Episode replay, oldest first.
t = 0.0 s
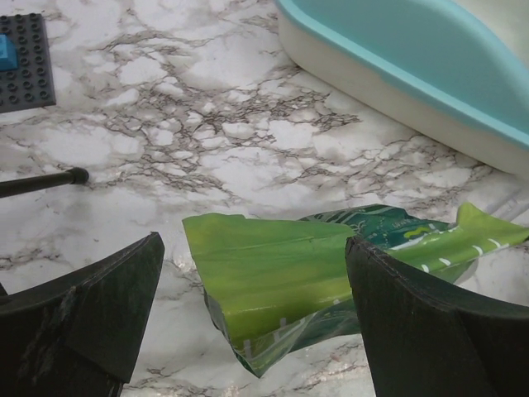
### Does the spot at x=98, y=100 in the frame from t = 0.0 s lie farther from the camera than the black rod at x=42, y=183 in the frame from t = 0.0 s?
yes

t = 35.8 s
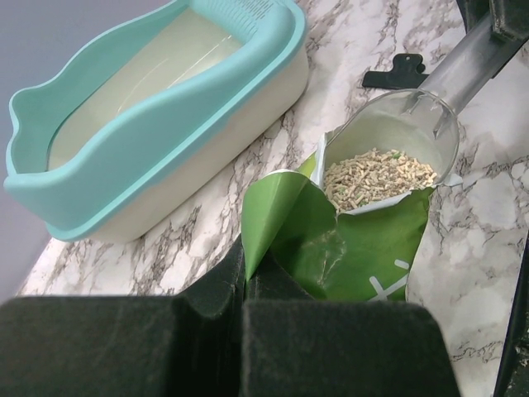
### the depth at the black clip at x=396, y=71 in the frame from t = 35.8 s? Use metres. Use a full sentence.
The z-distance from the camera to the black clip at x=396, y=71 in the frame from t = 35.8 s is 0.407 metres.

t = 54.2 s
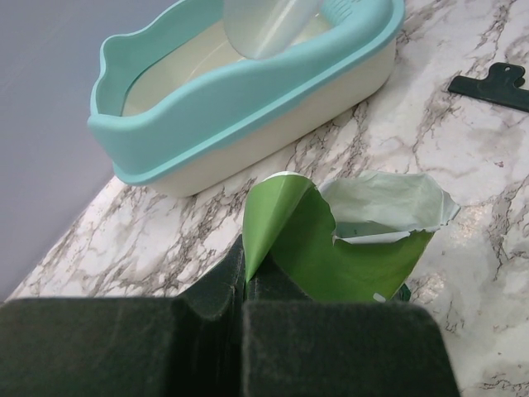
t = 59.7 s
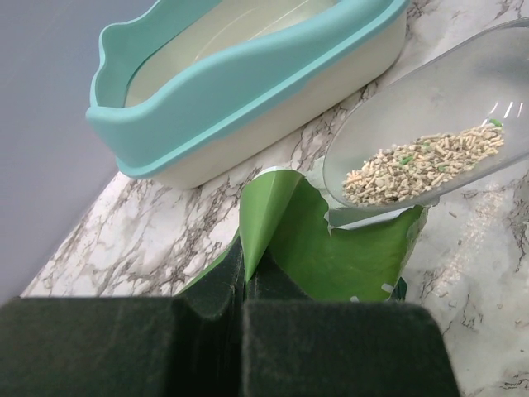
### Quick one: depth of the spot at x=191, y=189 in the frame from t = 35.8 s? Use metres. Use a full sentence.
The distance from the camera to the spot at x=191, y=189 in the frame from t = 35.8 s comes out to 0.471 metres.

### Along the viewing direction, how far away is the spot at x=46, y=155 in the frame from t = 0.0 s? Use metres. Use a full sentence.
Looking through the camera, the spot at x=46, y=155 in the frame from t = 0.0 s is about 0.367 metres away.

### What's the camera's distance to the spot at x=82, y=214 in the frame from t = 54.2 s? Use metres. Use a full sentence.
The estimated depth of the spot at x=82, y=214 in the frame from t = 54.2 s from the camera is 0.659 metres.

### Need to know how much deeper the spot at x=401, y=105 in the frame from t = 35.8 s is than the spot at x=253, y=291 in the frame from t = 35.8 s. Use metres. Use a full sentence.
The depth offset of the spot at x=401, y=105 in the frame from t = 35.8 s relative to the spot at x=253, y=291 in the frame from t = 35.8 s is 0.093 metres.

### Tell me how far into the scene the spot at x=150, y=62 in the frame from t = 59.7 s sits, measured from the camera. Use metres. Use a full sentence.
From the look of it, the spot at x=150, y=62 in the frame from t = 59.7 s is 0.616 metres from the camera.

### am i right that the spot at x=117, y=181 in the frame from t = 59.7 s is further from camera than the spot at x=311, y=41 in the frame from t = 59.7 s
yes

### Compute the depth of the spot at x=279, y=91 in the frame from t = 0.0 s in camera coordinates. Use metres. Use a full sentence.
The z-distance from the camera to the spot at x=279, y=91 in the frame from t = 0.0 s is 0.429 metres.

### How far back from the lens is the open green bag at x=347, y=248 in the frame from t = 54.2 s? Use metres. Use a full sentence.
Relative to the camera, the open green bag at x=347, y=248 in the frame from t = 54.2 s sits at a depth of 0.161 metres.

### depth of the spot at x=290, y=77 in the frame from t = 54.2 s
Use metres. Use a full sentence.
The spot at x=290, y=77 in the frame from t = 54.2 s is at a depth of 0.390 metres.

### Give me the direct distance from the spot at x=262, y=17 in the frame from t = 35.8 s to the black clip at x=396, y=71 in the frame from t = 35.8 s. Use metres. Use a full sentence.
From the spot at x=262, y=17 in the frame from t = 35.8 s to the black clip at x=396, y=71 in the frame from t = 35.8 s it is 0.189 metres.

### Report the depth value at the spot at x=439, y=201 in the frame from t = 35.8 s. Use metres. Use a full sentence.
The photo places the spot at x=439, y=201 in the frame from t = 35.8 s at a depth of 0.326 metres.

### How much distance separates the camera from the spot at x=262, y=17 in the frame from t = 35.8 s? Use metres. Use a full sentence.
The spot at x=262, y=17 in the frame from t = 35.8 s is at a depth of 0.428 metres.

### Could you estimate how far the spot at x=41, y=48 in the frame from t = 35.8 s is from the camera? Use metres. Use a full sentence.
The distance between the lens and the spot at x=41, y=48 in the frame from t = 35.8 s is 0.558 metres.

